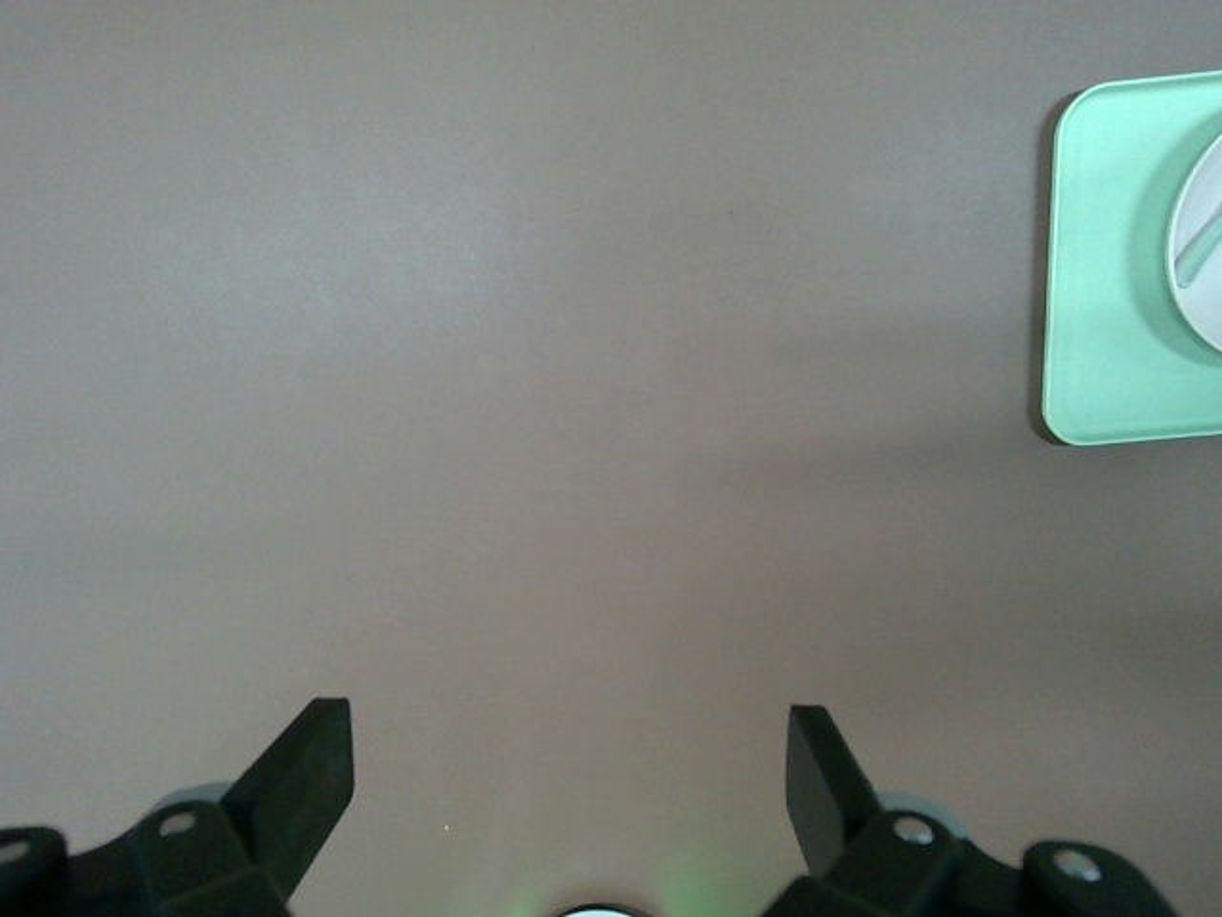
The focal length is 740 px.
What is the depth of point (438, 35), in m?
0.532
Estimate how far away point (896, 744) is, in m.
0.654
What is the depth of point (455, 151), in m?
0.550
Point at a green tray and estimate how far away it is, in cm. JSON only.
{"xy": [1131, 373], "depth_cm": 57.5}
